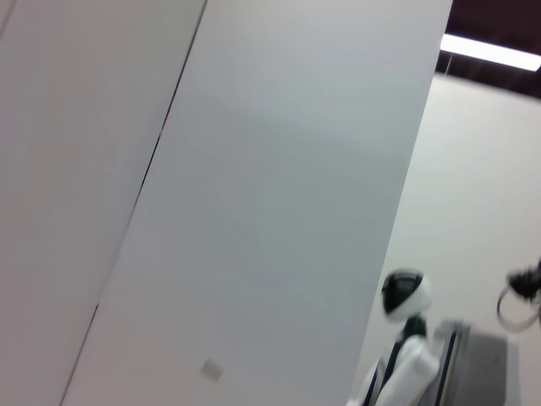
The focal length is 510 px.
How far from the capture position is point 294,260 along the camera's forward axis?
79.7 centimetres

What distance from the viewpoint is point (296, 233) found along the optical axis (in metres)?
0.806

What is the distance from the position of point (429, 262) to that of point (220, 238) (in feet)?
7.969

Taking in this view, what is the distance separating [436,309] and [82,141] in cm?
264.7

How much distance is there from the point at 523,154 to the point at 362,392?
199.2cm

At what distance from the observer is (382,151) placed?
0.829 metres

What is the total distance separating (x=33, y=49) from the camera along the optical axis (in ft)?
1.648

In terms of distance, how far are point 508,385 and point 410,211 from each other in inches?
56.39

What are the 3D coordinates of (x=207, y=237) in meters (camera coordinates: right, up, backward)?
(-0.091, -0.050, -0.810)

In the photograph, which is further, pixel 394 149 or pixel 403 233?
pixel 403 233

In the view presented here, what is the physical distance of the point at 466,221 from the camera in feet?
10.207

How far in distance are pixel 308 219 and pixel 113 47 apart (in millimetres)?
374

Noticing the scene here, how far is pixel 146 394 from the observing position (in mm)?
764

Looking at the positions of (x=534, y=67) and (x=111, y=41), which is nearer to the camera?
(x=111, y=41)

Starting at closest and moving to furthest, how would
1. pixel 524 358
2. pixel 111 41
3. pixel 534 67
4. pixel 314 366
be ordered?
1. pixel 111 41
2. pixel 314 366
3. pixel 524 358
4. pixel 534 67

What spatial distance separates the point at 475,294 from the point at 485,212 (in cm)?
51.0

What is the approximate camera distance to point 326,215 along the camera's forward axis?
0.810 metres

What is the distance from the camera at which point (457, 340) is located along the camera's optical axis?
1.919 metres

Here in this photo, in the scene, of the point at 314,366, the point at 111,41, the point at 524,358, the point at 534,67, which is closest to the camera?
the point at 111,41

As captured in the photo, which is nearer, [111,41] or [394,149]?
[111,41]

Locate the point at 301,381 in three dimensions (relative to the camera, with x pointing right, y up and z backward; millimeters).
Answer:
(53, -258, -760)

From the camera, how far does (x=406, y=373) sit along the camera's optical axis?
1777 millimetres

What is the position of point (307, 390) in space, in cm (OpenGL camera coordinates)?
(6.2, -27.0, -75.7)
